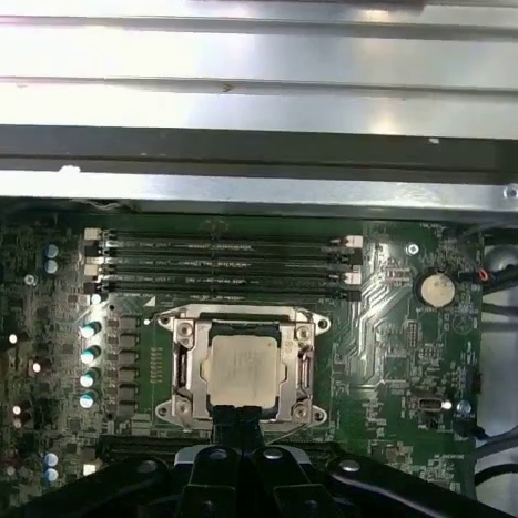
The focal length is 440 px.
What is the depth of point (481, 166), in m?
0.113
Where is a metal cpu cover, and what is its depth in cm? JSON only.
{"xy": [241, 356], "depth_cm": 25.6}
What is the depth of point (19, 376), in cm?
26.5
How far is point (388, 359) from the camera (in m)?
0.263
